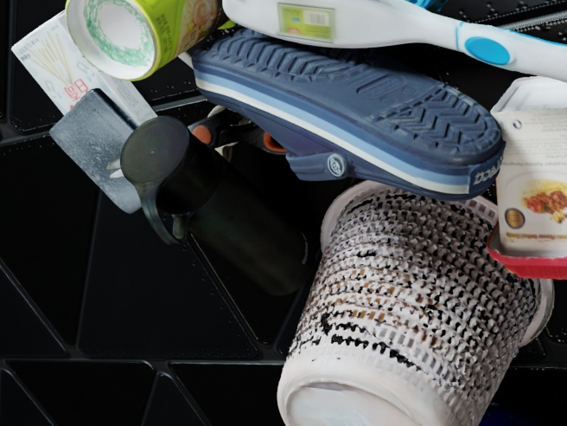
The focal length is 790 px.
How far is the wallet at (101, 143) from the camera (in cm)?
77.9
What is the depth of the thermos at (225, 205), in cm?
67.9
